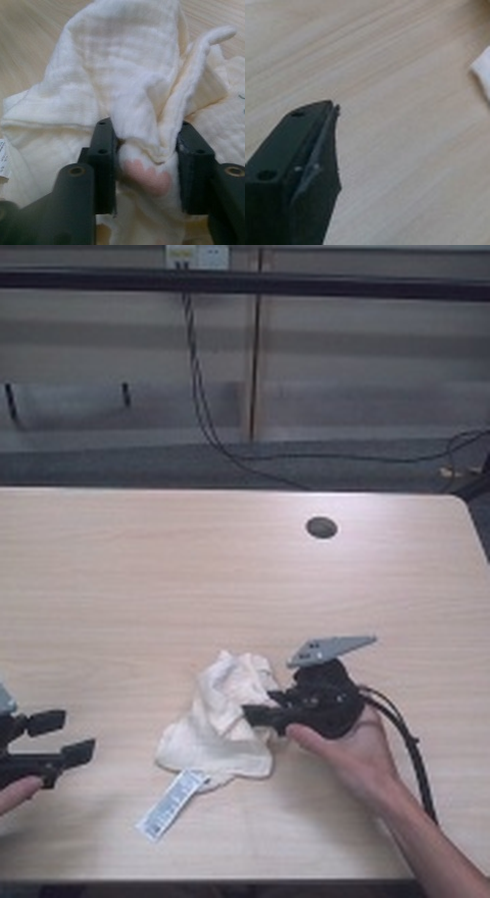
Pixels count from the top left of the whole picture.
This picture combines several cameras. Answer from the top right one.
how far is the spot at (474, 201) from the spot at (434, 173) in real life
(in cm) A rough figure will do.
2 cm
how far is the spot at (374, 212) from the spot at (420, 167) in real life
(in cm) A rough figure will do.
3 cm
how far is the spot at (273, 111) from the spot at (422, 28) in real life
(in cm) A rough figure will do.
9 cm
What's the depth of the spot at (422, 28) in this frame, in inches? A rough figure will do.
9 in
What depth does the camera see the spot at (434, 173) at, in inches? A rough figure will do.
7 in
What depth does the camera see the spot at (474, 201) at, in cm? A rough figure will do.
18 cm
